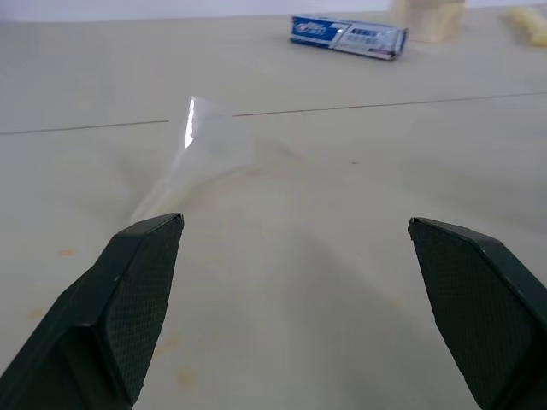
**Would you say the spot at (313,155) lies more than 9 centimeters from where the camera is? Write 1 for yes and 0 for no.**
1

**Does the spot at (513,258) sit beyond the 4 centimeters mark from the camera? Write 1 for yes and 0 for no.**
1

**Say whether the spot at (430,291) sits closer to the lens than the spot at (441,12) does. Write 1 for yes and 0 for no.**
1

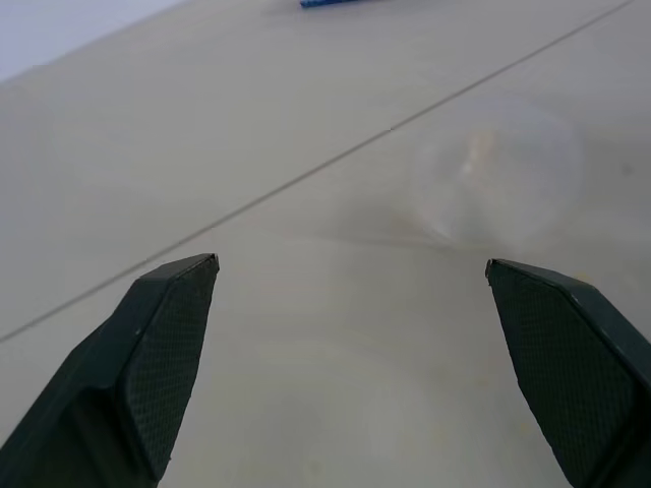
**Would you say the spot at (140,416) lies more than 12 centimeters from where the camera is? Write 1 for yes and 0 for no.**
0

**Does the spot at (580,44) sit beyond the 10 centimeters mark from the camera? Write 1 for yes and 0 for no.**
1

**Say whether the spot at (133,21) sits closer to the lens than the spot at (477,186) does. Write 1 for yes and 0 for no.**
0

